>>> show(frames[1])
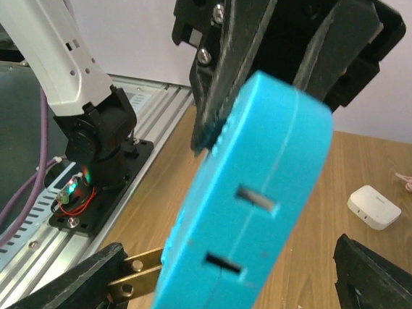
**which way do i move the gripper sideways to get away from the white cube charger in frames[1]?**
left

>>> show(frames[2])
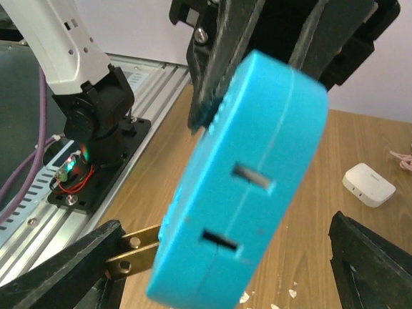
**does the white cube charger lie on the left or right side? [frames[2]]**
right

